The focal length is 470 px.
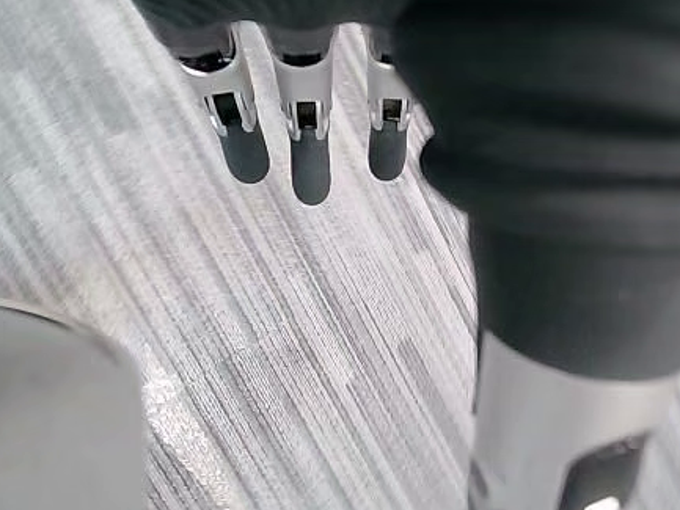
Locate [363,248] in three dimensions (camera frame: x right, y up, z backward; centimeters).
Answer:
(3.2, 0.9, -66.4)

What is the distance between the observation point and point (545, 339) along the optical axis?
6.6 cm

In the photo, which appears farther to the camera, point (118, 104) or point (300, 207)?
point (300, 207)

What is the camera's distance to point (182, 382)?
0.52 m

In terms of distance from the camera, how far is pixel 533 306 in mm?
67

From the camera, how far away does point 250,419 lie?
1.830ft

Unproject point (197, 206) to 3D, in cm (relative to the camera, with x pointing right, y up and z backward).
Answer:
(-16.8, 5.7, -55.2)

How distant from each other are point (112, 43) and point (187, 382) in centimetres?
38.4

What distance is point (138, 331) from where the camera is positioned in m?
0.50

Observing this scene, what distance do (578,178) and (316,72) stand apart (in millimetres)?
98

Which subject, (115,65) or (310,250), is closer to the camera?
(115,65)

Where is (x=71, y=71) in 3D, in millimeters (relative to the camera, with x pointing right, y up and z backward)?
(-283, 193, -498)

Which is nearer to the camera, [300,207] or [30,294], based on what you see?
[30,294]

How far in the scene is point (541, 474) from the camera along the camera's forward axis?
0.270ft

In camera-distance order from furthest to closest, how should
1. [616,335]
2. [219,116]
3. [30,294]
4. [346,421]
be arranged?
[346,421], [30,294], [219,116], [616,335]

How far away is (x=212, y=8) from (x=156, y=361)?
0.49 m

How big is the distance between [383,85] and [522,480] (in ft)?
0.34

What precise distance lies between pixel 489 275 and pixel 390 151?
0.10 meters

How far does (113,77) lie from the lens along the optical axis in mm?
518

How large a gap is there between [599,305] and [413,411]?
65.1 centimetres

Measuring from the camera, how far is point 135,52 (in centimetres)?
53.2

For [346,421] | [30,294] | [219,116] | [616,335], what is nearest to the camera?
[616,335]

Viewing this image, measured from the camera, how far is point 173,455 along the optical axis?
0.51m
